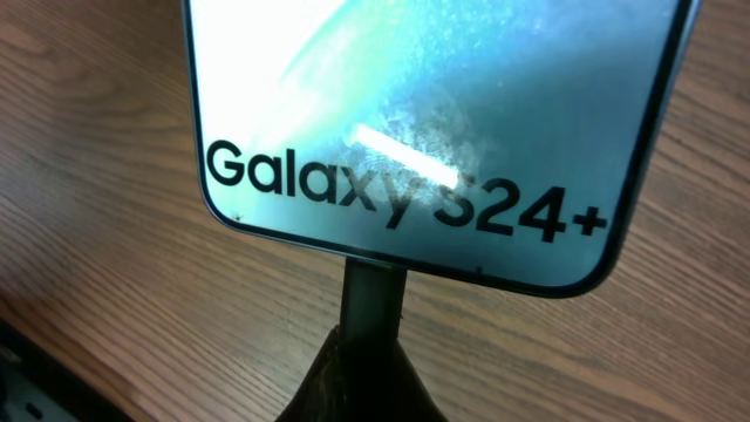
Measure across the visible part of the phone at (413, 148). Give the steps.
Real span ≈ 7.4 cm
Edges: (196, 148), (650, 148)
Span in pixels = 650 - 196 = 454 px
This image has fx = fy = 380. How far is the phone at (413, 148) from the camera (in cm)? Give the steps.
Depth = focal length · real span / span in pixels = 380 · 7.4 / 454 = 6.2 cm
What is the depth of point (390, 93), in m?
0.060
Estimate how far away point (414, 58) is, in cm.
5.7
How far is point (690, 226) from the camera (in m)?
0.206
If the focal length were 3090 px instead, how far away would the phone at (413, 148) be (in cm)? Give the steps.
Depth = focal length · real span / span in pixels = 3090 · 7.4 / 454 = 50.4 cm
